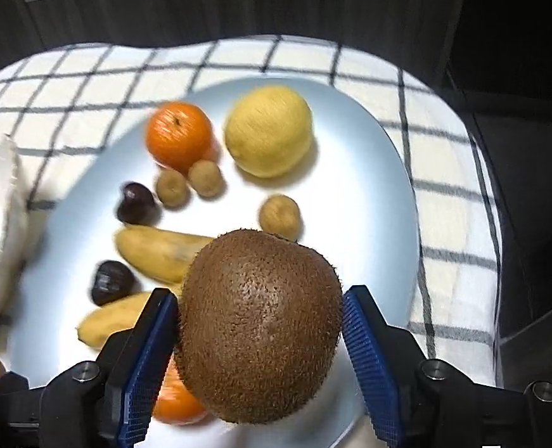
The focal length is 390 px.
> What distance separates the kiwi located at [260, 327] from the camera (cm)?
10.1
> In this picture, how far from the camera is point [276, 68] (cm)?
33.5
> how far away is point [52, 265] from the camera in this shot
In cm, please.
22.1
> Need depth of point [284, 152] from the camera. In cm, please.
23.6
> Estimate how far from the lens point [183, 159] is. In cm, please.
25.0
> Point [337, 231] is how far from the camera (cm)?
24.1
> Is point [72, 218] located more distant from the camera compared to point [507, 83]? Return a boolean.
False
> I'm wondering how far the kiwi located at [260, 327] is from point [276, 68]. In cm, please.
28.9
